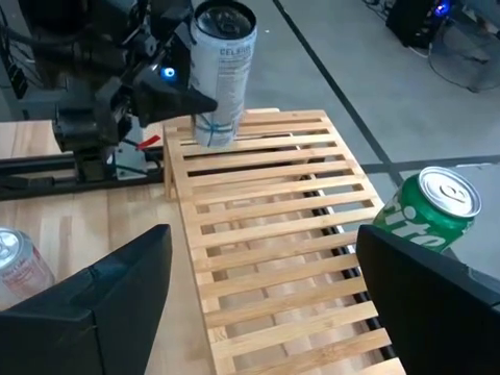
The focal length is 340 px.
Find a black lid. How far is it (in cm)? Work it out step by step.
Position in the image: (224, 17)
Endpoints: (196, 19), (254, 19)
Apparent size = 254 - 196 = 58 px
Actual size: about 5.0 cm
Distance = focal length * actual size / apparent size = 340 * 5.0 / 58 = 29.3 cm
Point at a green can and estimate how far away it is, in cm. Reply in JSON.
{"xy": [429, 213], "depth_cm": 27.8}
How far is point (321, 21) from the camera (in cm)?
326.3
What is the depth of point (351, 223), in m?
0.409
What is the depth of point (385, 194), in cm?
188.7
